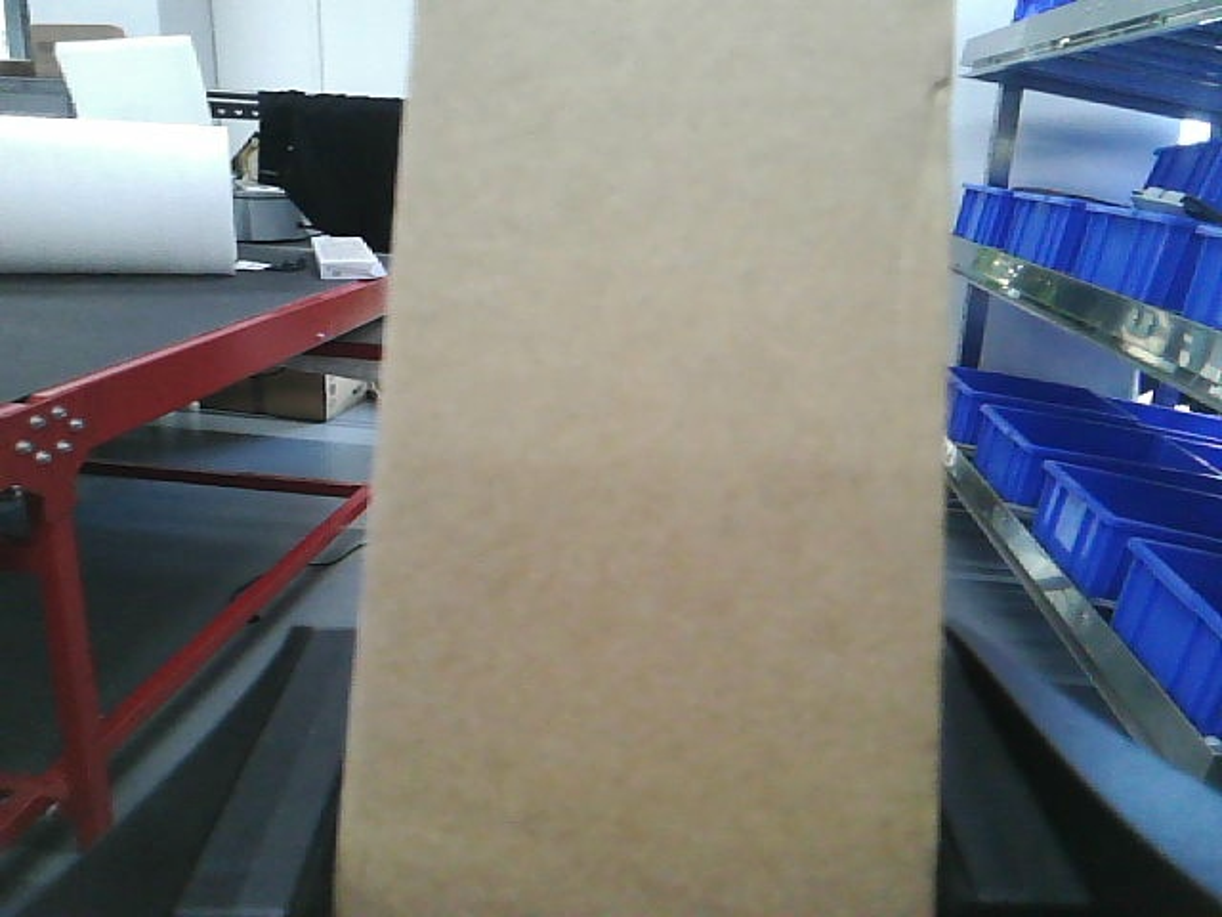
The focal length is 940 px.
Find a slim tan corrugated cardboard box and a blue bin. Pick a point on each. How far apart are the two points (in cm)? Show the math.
Slim tan corrugated cardboard box: pixel (646, 667), depth: about 8.8 cm
Blue bin: pixel (1169, 621), depth: about 108.9 cm
Difference in the image plane: about 66.8 cm
Depth difference = 108.9 - 8.8 = 100.1 cm
Total distance = sqrt(difference in the image plane^2 + depth difference^2) = sqrt(66.8^2 + 100.1^2) = 120.3 cm
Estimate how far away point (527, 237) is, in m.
0.086
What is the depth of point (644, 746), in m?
0.088
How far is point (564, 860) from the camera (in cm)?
8.2
